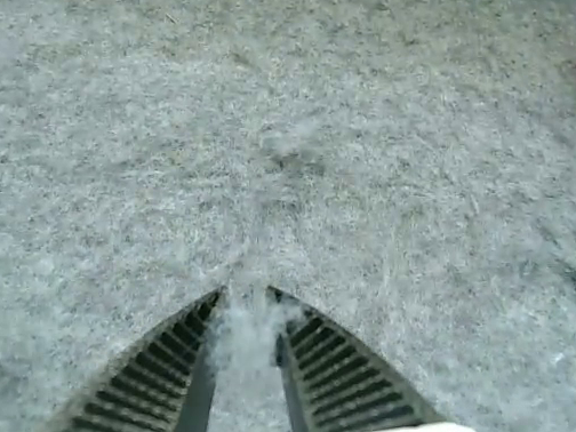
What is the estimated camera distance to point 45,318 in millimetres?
166

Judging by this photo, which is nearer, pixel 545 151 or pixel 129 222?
pixel 129 222

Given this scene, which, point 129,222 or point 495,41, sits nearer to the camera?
point 129,222

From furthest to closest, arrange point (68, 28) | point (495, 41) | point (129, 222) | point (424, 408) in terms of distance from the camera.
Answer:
point (495, 41) > point (68, 28) > point (129, 222) > point (424, 408)

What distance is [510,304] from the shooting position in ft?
0.70

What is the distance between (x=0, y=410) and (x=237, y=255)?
3.58 inches

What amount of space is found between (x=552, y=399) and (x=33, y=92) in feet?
0.77

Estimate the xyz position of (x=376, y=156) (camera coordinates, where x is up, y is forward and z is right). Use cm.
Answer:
(2.7, 23.3, 4.0)

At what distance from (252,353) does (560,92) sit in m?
0.24

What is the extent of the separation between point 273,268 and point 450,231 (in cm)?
8.1

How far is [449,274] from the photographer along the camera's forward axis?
0.699ft

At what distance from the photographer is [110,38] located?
228 millimetres

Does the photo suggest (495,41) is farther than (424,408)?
Yes

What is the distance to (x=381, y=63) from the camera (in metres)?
0.26

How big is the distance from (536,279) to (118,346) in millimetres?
171

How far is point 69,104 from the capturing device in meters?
0.21

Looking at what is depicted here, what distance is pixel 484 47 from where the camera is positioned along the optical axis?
0.29 m

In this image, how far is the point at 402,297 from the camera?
0.664 ft

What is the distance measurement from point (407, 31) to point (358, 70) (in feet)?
0.15

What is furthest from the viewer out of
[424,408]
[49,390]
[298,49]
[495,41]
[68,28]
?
[495,41]

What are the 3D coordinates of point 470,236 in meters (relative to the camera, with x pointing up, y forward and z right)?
(-0.009, 0.225, 0.078)

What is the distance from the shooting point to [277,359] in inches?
4.85

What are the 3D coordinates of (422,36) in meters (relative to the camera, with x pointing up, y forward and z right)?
(0.095, 0.279, 0.071)
